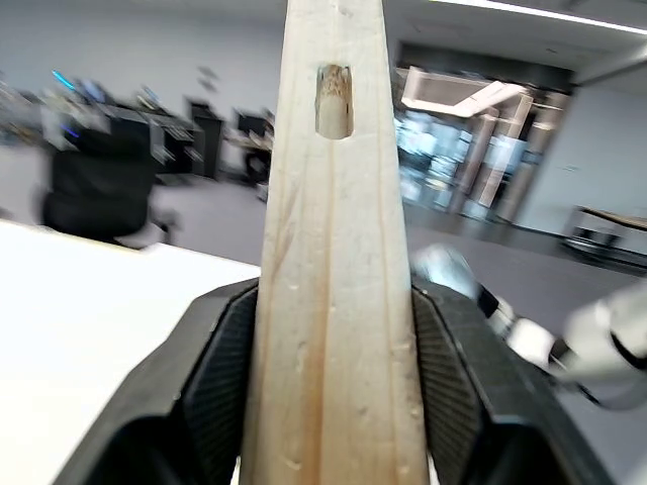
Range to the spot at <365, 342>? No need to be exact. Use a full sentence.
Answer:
The estimated depth of the spot at <365, 342> from the camera is 0.07 metres.
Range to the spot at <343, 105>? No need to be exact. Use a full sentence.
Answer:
The estimated depth of the spot at <343, 105> from the camera is 0.10 metres.
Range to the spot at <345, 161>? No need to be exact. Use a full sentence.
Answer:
The estimated depth of the spot at <345, 161> from the camera is 0.09 metres.
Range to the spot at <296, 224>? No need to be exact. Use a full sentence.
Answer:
The estimated depth of the spot at <296, 224> from the camera is 0.08 metres.
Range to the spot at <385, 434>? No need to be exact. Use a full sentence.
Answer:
The estimated depth of the spot at <385, 434> from the camera is 0.06 metres.
